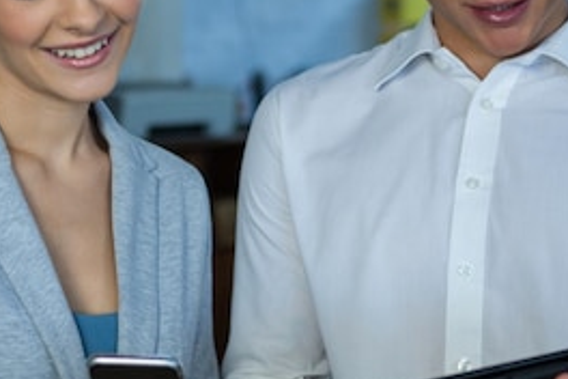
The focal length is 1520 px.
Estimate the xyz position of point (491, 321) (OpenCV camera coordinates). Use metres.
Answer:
(0.21, 0.13, 1.54)

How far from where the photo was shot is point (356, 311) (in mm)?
1587

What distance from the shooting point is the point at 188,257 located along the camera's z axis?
66.0 inches

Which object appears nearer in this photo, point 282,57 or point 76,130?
point 76,130

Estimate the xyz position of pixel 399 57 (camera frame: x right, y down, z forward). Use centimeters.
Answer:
(13, -14, 165)

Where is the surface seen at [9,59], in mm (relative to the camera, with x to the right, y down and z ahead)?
(-285, -135, 1571)

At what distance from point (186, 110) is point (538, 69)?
4740 millimetres

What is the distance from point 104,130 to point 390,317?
40 cm

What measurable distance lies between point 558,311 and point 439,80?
0.93 ft

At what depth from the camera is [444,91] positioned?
1624mm

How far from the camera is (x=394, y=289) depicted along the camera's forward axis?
5.16 feet

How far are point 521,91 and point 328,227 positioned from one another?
0.81 ft

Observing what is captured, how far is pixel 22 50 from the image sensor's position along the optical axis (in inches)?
60.6

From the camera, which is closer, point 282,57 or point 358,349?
point 358,349

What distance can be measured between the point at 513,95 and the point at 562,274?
0.65ft

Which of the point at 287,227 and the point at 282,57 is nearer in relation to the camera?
the point at 287,227

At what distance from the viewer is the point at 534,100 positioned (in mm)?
1580

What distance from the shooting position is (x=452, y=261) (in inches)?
61.0

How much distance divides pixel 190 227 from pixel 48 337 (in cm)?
25

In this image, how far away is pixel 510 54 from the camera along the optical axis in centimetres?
158

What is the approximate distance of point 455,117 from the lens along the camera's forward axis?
63.1 inches
